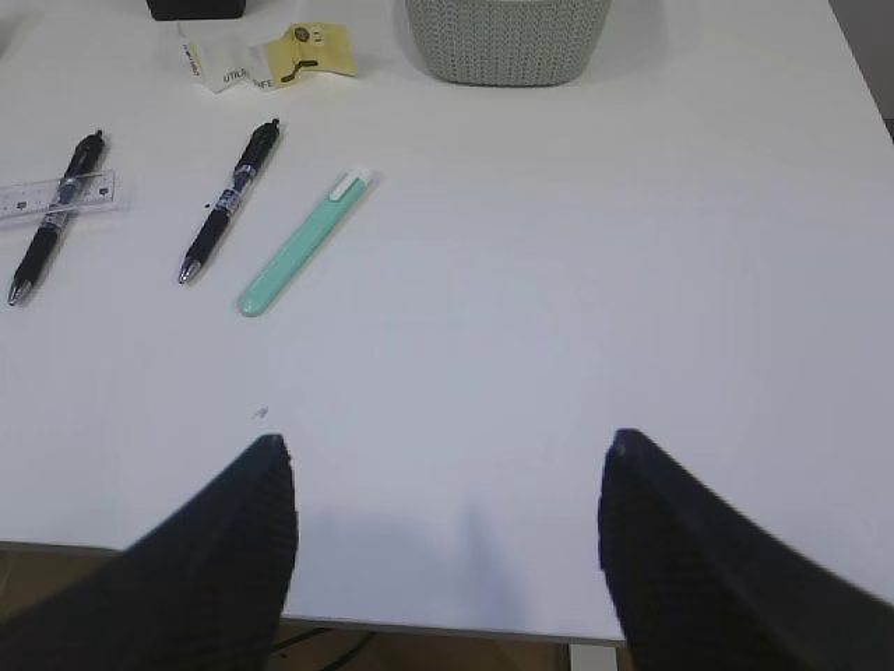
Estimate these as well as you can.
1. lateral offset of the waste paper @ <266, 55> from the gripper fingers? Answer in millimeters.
Looks like 118 millimeters to the left.
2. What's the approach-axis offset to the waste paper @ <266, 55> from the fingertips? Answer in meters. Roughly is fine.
Estimated 0.43 meters.
